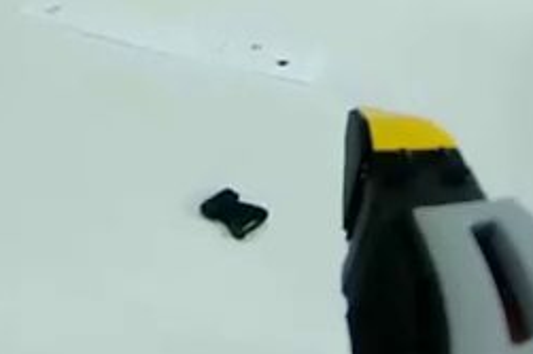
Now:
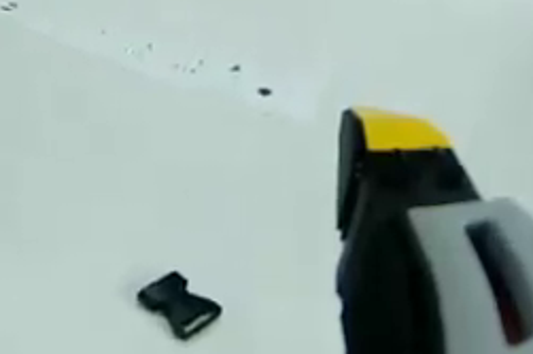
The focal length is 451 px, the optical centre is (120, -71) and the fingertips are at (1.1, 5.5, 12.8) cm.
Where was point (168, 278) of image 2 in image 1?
[222, 194]
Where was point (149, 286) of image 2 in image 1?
[206, 202]
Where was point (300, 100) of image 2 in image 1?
[314, 64]
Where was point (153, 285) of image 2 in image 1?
[210, 200]
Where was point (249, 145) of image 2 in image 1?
[272, 104]
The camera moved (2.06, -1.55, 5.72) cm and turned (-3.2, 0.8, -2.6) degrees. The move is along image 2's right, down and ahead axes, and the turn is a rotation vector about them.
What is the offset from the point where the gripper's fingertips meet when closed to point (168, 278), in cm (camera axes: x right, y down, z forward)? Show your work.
Match in image 1: (222, 194)
Lens distortion: too large to triangulate
Depth: about 13.6 cm
Right of the camera: about 1.9 cm
Down from the camera: about 13.7 cm
From the fingertips = (right, down, depth) - fingertips = (1.9, 13.7, 13.6) - (1.1, 5.5, 12.8) = (0.8, 8.2, 0.8) cm
Would the fingertips close on that exact spot? no
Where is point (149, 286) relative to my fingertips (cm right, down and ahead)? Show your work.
Match in image 1: (206, 202)
Lens distortion: too large to triangulate
Depth: about 13.3 cm
Right of the camera: about 1.1 cm
Down from the camera: about 13.8 cm
From the fingertips = (right, down, depth) - fingertips = (1.1, 13.8, 13.3) - (1.1, 5.5, 12.8) = (0.0, 8.3, 0.5) cm
Would the fingertips close on that exact spot? no
